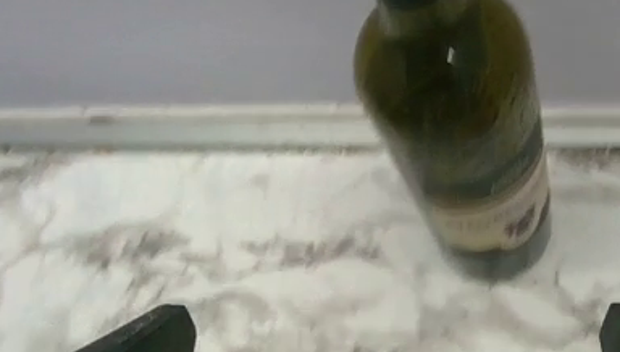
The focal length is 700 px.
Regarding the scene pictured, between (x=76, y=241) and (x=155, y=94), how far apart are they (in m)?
0.127

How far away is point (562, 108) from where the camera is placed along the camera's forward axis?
1.512 ft

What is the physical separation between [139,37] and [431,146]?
0.289 metres

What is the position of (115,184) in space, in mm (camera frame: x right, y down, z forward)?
(-145, 8, 566)

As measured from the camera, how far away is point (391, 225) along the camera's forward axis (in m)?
0.467

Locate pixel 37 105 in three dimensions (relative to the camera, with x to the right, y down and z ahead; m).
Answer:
(-0.223, -0.057, 0.633)

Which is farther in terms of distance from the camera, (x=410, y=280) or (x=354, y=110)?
(x=354, y=110)

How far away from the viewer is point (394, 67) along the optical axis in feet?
0.892

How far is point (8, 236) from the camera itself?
578 mm

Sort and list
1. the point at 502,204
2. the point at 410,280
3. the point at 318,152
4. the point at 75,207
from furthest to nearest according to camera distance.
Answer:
the point at 75,207, the point at 318,152, the point at 410,280, the point at 502,204

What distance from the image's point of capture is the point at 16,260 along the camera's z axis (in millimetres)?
564

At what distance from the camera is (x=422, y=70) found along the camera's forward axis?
10.41 inches

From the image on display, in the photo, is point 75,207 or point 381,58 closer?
point 381,58

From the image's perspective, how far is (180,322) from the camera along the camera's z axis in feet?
0.483

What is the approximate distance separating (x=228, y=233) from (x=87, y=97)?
184mm

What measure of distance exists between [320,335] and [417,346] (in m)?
0.065

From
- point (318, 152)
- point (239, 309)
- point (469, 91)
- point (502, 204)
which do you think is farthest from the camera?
point (318, 152)

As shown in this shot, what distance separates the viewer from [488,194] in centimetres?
31.6

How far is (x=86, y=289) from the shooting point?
1.742 ft

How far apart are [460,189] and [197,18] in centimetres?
23.8

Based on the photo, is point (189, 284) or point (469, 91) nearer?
point (469, 91)

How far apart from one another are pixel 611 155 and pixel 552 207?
52 millimetres

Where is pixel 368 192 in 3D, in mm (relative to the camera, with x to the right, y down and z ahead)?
(42, 12, 485)
